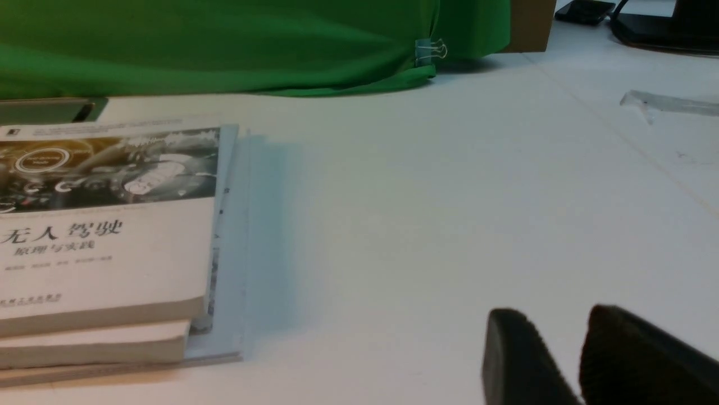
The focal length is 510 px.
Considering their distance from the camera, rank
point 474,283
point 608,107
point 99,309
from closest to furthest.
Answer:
1. point 99,309
2. point 474,283
3. point 608,107

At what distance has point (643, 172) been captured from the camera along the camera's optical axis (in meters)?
0.361

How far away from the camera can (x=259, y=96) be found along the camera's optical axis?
494 millimetres

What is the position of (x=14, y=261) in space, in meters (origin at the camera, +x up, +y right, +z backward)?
(-0.023, -0.169, -0.242)

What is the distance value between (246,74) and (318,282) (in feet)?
0.914

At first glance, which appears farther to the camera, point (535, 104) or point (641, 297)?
point (535, 104)

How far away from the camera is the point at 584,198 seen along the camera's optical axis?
33.8cm

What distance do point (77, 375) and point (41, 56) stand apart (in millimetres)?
354

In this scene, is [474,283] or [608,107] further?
[608,107]

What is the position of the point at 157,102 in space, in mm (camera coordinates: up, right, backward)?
(104, -202, -486)

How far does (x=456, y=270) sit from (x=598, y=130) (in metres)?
0.215

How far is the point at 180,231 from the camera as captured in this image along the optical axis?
0.260 meters

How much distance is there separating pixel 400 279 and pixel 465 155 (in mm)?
146

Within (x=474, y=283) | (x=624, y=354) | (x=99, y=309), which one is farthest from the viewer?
(x=474, y=283)

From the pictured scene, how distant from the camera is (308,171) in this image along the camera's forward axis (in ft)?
1.228

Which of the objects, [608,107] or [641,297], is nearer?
[641,297]

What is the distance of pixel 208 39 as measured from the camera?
0.462 m

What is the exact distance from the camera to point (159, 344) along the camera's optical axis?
21.6cm

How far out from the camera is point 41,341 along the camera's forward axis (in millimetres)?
210

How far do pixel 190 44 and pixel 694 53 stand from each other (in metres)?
0.529

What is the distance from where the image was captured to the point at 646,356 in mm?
87

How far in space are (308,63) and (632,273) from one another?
336 millimetres

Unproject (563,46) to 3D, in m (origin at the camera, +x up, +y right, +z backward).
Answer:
(0.190, 0.222, -0.591)
